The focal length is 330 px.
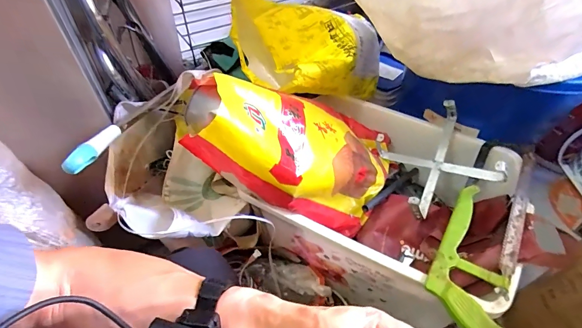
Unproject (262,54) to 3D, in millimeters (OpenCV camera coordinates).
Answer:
(-71, -269, 793)

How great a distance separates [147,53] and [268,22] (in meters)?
0.495

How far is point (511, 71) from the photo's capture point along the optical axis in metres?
0.572

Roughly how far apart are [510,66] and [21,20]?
794 mm

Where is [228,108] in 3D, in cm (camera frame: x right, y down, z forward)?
(-8.9, -7.9, 46.1)

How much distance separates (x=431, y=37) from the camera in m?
0.612

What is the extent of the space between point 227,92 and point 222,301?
293 millimetres

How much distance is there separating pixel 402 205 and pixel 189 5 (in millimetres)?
1005

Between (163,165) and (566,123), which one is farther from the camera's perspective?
(566,123)

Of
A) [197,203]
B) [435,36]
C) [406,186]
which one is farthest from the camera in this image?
[406,186]

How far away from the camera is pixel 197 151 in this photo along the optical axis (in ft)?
1.835

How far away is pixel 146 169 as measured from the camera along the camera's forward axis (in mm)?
693

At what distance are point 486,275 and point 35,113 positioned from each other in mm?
802

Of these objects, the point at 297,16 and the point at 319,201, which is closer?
the point at 319,201

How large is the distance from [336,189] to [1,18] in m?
0.607

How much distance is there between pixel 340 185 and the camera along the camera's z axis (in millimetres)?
631

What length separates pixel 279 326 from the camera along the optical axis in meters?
0.297

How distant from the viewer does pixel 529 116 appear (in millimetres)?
770

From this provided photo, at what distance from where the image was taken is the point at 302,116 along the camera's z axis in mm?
592

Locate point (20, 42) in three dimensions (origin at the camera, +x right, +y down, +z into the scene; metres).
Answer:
(-0.418, -0.188, 0.497)

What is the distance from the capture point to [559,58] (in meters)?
0.545

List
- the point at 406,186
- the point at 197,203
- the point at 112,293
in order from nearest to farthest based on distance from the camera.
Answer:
the point at 112,293, the point at 197,203, the point at 406,186

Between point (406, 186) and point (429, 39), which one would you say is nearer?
point (429, 39)
